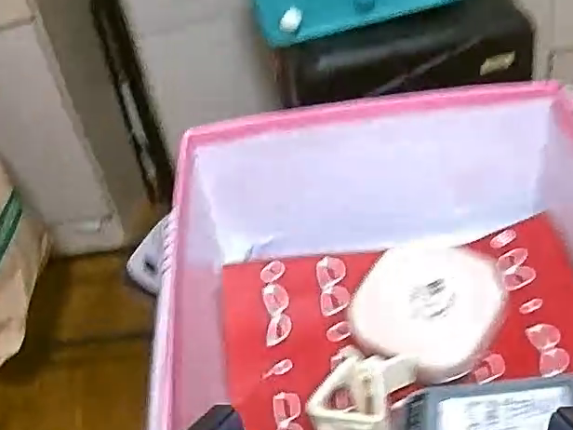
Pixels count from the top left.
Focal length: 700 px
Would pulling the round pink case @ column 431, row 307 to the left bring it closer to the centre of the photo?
yes
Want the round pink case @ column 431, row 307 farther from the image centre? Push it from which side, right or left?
left
